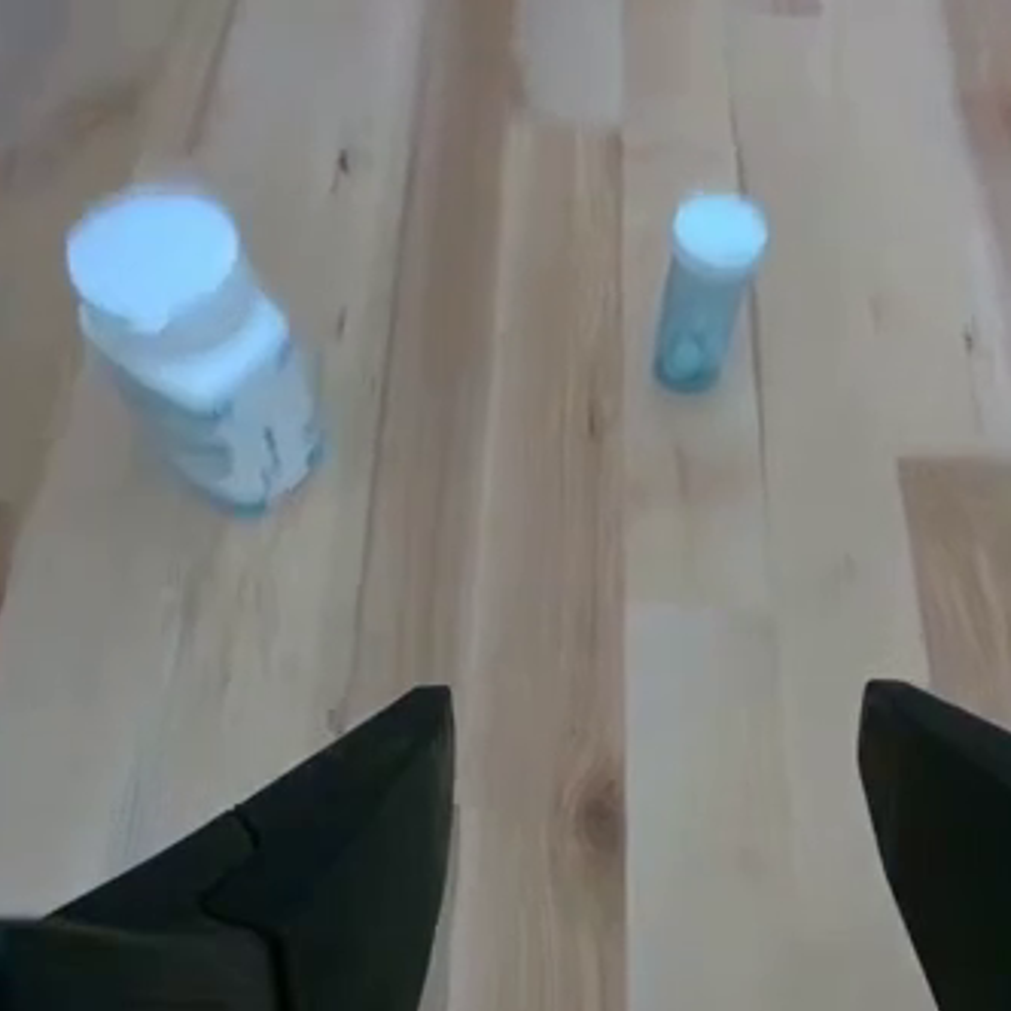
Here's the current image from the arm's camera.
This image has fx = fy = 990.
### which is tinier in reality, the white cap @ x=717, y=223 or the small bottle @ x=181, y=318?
the white cap

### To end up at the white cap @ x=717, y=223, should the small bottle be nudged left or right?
right

